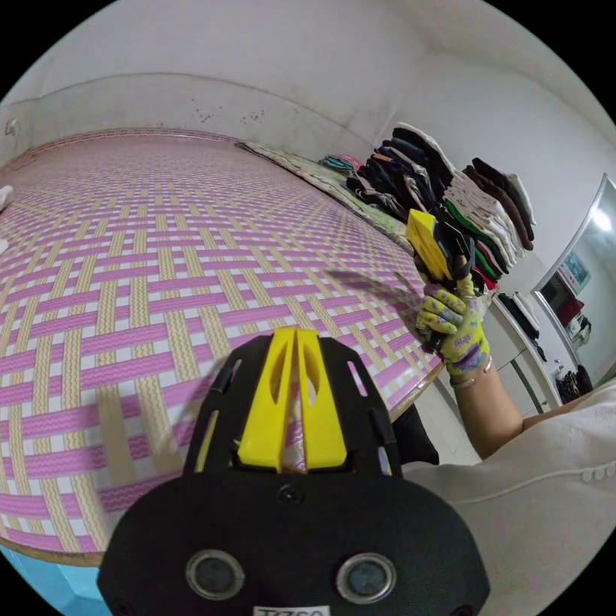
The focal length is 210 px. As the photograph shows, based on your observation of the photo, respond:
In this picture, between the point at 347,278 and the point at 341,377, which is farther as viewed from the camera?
the point at 347,278

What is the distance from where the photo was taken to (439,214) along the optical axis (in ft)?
2.350

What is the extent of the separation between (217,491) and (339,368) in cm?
6.8

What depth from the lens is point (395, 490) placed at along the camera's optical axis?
0.136 feet

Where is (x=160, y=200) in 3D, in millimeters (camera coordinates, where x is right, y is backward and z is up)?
(-245, -285, 189)

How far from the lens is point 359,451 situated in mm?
58

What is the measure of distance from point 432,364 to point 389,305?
110 millimetres

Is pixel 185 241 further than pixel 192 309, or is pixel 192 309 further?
pixel 185 241

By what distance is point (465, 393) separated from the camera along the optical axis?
266 mm

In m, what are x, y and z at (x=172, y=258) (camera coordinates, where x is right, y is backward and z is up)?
(-0.142, -0.196, 0.055)

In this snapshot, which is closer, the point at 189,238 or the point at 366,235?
the point at 189,238

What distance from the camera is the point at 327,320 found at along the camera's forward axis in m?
0.223

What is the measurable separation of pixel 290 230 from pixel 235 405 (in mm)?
341

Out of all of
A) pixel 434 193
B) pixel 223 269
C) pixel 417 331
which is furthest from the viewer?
pixel 434 193

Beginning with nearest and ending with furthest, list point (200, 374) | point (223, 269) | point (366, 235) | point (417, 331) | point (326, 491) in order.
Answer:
point (326, 491) < point (200, 374) < point (223, 269) < point (417, 331) < point (366, 235)

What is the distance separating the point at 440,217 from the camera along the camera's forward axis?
0.715 metres

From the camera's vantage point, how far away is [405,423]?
0.462 meters

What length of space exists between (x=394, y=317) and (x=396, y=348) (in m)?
0.066

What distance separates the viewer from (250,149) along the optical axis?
1305 millimetres

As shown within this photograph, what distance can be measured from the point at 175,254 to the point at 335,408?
22.3cm

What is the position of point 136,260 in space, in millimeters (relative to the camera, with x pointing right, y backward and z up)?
(-173, -172, 52)

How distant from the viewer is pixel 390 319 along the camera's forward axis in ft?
0.939

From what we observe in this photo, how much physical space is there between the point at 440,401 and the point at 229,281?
5.683 feet
